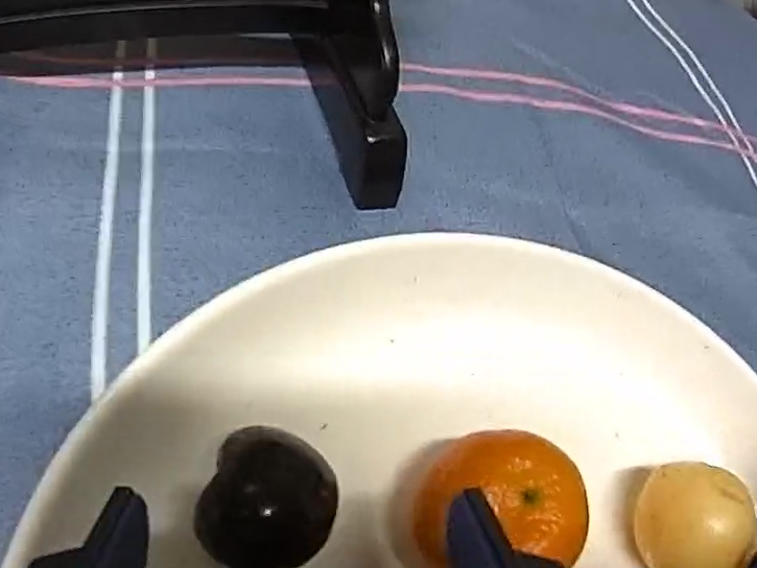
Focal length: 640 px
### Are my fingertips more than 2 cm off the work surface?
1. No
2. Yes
2. Yes

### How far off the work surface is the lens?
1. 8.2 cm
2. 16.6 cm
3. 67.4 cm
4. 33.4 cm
2. 16.6 cm

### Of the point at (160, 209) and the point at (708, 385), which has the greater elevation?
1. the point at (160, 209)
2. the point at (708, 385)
2. the point at (708, 385)

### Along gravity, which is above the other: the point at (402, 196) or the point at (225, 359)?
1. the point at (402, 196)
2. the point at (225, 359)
2. the point at (225, 359)

